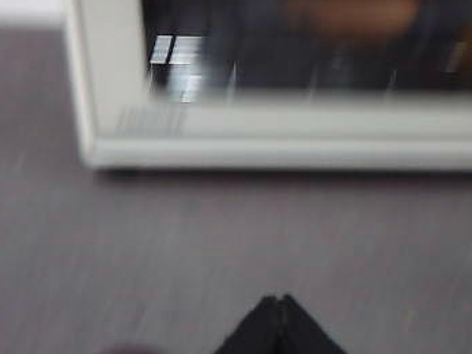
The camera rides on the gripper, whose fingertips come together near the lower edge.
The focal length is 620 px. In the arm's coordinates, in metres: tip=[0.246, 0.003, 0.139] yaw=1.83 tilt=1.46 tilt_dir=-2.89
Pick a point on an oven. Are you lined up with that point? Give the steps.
Oven: pixel (105, 42)
Where the gripper would land if lowered vertically: below the picture
Error right in the picture ≈ -0.101 m
Error up in the picture ≈ 0.268 m
Picture right, in the arm's axes = (cos(yaw), sin(yaw)) = (cos(1.83), sin(1.83)) = (-0.256, 0.967)
Picture up, in the arm's axes = (-sin(yaw), cos(yaw)) = (-0.967, -0.256)
Move = error right · picture right + error up · picture up = -0.101 · (-0.256, 0.967) + 0.268 · (-0.967, -0.256) = (-0.233, -0.166) m
Target = tip + move = (0.246, 0.003) + (-0.233, -0.166) = (0.013, -0.163) m
Distance to move = √((-0.233)² + (-0.166)²) = 0.286 m
Lined up (within 0.02 m)? 0.286 ≥ 0.02, so no
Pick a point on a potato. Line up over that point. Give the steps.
Potato: pixel (351, 4)
Where the gripper would land if lowered vertically: below the picture
Error right in the picture ≈ 0.041 m
Error up in the picture ≈ 0.269 m
Picture right, in the arm's axes = (cos(yaw), sin(yaw)) = (cos(1.83), sin(1.83)) = (-0.256, 0.967)
Picture up, in the arm's axes = (-sin(yaw), cos(yaw)) = (-0.967, -0.256)
Move = error right · picture right + error up · picture up = 0.041 · (-0.256, 0.967) + 0.269 · (-0.967, -0.256) = (-0.271, -0.029) m
Target = tip + move = (0.246, 0.003) + (-0.271, -0.029) = (-0.025, -0.026) m
Distance to move = √((-0.271)² + (-0.029)²) = 0.273 m
Already lined up (within 0.02 m)? 0.273 ≥ 0.02, so no
